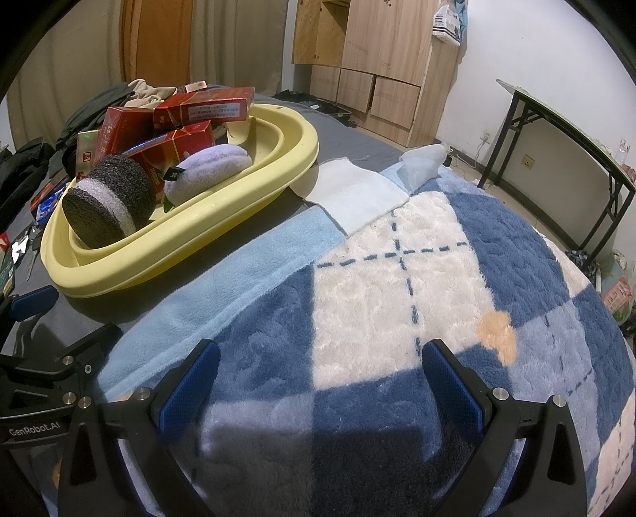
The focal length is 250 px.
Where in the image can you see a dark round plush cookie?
(111, 199)

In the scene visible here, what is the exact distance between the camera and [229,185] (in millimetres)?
132

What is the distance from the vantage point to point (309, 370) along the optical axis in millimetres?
103

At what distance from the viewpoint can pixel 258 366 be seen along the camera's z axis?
105mm

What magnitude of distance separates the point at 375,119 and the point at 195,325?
174.6 cm

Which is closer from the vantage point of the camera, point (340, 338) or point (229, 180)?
point (340, 338)

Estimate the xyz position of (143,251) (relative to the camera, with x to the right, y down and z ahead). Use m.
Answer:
(-0.096, -0.012, 0.108)

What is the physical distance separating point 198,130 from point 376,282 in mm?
165

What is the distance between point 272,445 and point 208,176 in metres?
0.16

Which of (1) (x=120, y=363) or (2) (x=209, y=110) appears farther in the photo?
(2) (x=209, y=110)

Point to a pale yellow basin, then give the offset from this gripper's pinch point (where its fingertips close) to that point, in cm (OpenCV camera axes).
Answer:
(167,255), offset (-8.6, -4.7, -1.2)

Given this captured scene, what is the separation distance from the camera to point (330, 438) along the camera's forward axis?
0.08 metres

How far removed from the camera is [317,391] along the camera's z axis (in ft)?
0.32

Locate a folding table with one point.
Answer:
[576,131]

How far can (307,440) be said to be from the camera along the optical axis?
3.27 inches

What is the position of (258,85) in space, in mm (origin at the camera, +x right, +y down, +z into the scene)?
(-484, -1459, 1455)

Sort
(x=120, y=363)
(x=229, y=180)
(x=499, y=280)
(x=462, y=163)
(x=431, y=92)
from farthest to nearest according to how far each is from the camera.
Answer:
(x=462, y=163) → (x=431, y=92) → (x=229, y=180) → (x=499, y=280) → (x=120, y=363)

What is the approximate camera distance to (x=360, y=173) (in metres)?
0.18

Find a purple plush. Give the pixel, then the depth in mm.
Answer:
(215, 167), 139 mm

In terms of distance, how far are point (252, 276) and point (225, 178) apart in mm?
71

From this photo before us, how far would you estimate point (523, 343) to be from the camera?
0.09 m
